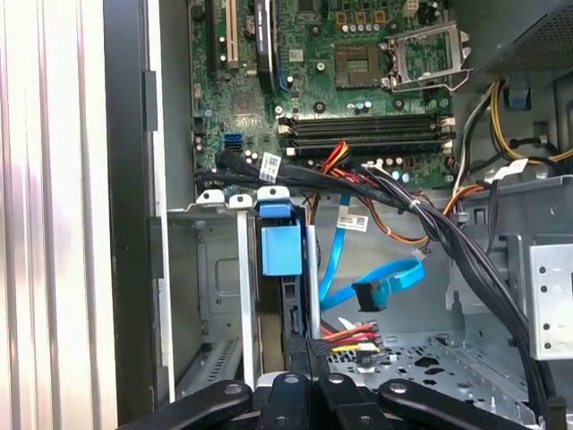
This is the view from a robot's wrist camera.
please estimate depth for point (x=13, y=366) 34.9 centimeters
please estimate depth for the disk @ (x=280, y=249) 19.2 centimeters
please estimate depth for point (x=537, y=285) 18.7 centimeters
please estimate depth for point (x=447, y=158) 33.0 centimeters
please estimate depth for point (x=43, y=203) 35.3 centimeters
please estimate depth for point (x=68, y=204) 35.2 centimeters
